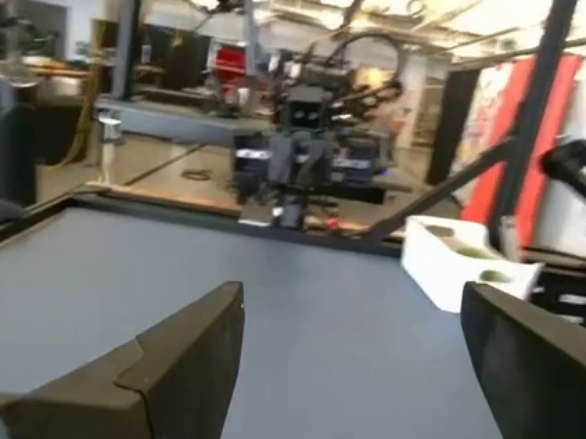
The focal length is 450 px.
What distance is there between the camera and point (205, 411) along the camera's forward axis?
8.1cm

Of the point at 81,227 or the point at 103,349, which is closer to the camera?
the point at 103,349

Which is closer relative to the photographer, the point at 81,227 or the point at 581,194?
the point at 81,227

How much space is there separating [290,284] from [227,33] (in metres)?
3.72

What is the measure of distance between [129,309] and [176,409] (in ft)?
1.45

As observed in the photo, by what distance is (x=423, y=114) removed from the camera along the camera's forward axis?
16.538 feet

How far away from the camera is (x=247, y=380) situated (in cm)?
39.2

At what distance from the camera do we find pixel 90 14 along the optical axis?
4523mm

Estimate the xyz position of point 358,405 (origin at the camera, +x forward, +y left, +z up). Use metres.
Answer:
(0.381, -0.056, -0.159)

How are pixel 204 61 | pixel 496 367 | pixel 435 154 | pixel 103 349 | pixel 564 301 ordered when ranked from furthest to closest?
1. pixel 435 154
2. pixel 204 61
3. pixel 564 301
4. pixel 103 349
5. pixel 496 367

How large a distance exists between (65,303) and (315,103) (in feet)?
1.21

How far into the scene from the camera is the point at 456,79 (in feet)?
15.90

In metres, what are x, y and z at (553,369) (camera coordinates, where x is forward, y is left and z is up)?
(0.069, -0.042, -0.024)

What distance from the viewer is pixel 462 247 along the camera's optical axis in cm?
77.1

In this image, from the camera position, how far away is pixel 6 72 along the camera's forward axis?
1.52 m

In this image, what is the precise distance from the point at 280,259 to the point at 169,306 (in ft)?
0.75

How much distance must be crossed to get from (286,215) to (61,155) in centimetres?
472.9

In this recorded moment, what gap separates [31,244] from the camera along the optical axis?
0.60 meters

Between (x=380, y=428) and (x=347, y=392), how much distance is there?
1.85 inches

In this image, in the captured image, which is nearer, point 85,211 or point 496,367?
point 496,367

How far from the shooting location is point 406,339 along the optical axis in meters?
0.51

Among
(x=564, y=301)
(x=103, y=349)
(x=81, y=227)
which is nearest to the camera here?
(x=103, y=349)

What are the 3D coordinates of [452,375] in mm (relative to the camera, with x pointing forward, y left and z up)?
(446, -162, -159)
